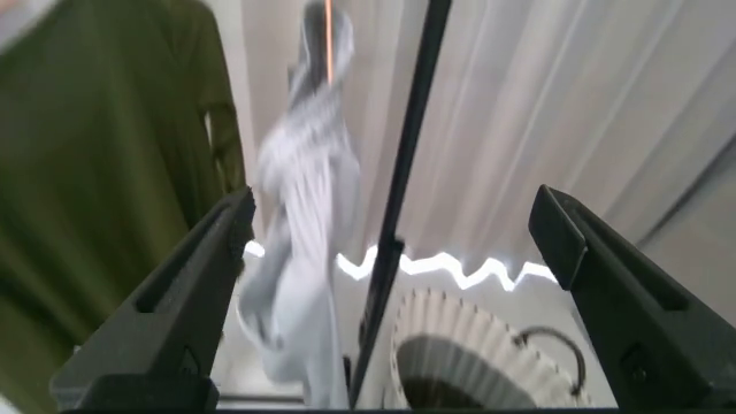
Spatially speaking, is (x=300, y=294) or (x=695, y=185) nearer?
(x=300, y=294)

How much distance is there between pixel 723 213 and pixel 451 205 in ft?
2.664

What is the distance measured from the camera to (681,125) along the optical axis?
113.5cm

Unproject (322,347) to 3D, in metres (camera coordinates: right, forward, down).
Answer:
(-0.034, 0.297, 0.114)

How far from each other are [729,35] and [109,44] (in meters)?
1.382

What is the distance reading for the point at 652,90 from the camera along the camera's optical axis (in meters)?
1.058

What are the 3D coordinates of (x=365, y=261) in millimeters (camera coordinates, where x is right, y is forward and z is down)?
(0, 1498, 223)

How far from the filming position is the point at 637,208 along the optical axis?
1.364 meters

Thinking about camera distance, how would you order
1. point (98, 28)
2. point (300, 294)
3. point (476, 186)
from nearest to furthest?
point (300, 294) → point (98, 28) → point (476, 186)

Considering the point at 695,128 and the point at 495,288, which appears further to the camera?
the point at 495,288

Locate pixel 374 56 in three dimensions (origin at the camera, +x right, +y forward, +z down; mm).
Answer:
(24, 966, -391)

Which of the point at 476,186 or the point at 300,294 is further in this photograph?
the point at 476,186

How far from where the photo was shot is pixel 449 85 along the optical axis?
1044 millimetres

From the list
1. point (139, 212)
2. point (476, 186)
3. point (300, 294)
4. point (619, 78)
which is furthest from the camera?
point (476, 186)

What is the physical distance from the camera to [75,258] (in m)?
0.385

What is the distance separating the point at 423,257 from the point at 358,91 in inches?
31.01

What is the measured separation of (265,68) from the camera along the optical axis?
97.3 cm

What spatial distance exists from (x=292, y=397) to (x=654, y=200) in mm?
1419

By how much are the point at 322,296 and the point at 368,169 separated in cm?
96.7

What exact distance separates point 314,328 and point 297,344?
0.025m

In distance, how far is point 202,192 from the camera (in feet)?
1.864

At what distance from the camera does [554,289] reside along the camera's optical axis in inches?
62.40

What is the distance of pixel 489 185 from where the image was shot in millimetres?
1294
